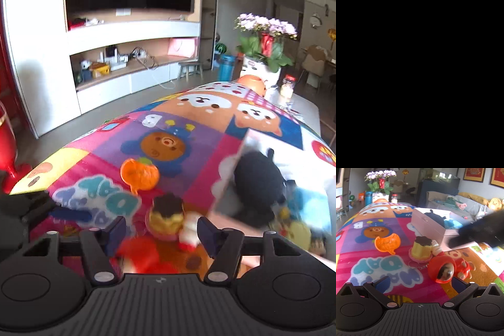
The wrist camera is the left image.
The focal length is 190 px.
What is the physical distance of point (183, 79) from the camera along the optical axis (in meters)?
2.152

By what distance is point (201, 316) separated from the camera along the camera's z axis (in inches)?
1.52

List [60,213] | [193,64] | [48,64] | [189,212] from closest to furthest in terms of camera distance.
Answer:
[60,213] < [189,212] < [48,64] < [193,64]

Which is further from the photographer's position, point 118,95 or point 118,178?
point 118,95

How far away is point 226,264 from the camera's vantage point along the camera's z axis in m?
0.063

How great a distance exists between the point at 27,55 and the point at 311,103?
6.528 feet

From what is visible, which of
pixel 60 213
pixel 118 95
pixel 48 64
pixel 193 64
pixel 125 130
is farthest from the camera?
pixel 193 64

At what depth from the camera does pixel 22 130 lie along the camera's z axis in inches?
53.71

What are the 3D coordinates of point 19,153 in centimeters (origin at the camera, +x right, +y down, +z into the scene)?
(-113.9, -12.5, 115.9)

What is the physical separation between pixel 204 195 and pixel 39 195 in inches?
9.27

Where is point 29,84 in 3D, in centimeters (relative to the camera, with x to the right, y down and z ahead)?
(-100.2, -62.2, 104.0)

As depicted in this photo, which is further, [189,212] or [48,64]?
[48,64]

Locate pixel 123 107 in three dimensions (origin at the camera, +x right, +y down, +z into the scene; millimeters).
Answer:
(-388, -539, 1620)

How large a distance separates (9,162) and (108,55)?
1.436 m

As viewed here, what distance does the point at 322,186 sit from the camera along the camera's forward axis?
0.808 feet

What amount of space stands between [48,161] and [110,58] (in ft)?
5.796

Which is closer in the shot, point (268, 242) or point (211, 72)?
point (268, 242)

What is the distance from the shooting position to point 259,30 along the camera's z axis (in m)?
0.856

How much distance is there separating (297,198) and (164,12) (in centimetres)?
226.9

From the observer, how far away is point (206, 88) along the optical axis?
58.8 cm

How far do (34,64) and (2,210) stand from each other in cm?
138.8

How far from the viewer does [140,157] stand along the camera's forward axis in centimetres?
34.6

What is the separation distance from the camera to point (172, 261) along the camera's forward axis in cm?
21.4
